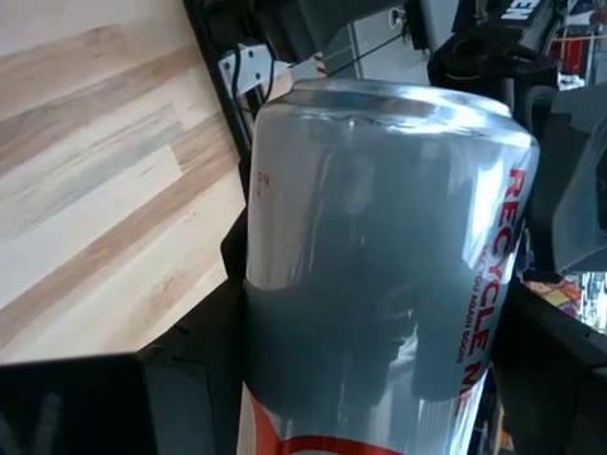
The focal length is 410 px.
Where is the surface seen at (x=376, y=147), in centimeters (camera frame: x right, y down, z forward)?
(1.2, -1.4, 6.8)

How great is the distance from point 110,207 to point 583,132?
41.9 cm

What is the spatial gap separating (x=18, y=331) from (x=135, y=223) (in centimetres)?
14.6

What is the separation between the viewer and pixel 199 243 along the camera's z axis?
1.759 feet

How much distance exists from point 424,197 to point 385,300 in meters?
0.020

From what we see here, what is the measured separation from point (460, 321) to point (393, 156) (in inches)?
1.41

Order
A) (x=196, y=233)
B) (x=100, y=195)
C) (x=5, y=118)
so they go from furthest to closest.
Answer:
(x=196, y=233), (x=100, y=195), (x=5, y=118)

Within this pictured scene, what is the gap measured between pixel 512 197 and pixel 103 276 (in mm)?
433

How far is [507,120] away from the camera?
0.075 metres

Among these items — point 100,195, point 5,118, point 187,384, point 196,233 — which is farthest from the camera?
point 196,233

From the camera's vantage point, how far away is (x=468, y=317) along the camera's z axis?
78 mm

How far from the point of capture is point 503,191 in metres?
0.073

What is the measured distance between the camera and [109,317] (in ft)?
1.431

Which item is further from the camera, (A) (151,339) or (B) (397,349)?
(A) (151,339)

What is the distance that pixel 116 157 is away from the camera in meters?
0.430

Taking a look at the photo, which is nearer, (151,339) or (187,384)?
(187,384)

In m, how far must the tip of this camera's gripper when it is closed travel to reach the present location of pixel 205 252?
0.461

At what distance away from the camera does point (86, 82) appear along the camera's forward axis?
1.296ft

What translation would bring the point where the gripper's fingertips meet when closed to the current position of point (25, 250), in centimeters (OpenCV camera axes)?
(-25.8, 0.1, 25.9)

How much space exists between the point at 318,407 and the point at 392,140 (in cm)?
5.4

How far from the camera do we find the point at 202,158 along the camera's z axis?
53.0 centimetres

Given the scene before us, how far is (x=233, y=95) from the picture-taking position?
1.781ft

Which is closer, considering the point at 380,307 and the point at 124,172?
the point at 380,307

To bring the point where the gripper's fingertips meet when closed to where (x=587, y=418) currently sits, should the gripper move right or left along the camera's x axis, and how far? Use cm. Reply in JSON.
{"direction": "right", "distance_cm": 2.7}

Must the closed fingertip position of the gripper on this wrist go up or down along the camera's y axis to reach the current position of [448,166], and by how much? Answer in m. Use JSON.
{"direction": "up", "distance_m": 0.030}

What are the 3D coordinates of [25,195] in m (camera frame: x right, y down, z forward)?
(-0.236, -0.027, 0.362)

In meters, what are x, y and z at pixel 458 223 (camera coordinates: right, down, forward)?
(0.028, -0.001, 0.072)
